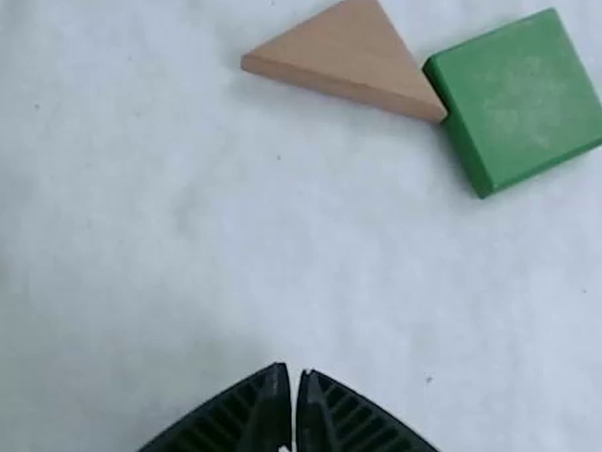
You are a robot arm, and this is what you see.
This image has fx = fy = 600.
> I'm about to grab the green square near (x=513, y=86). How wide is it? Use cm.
Probably around 3.5 centimetres.
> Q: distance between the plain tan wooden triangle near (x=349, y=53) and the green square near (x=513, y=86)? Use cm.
Around 3.9 centimetres.
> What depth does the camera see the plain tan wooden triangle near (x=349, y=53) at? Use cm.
Roughly 13.5 centimetres from the viewpoint.
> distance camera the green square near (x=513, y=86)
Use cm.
Close to 14.0 centimetres.
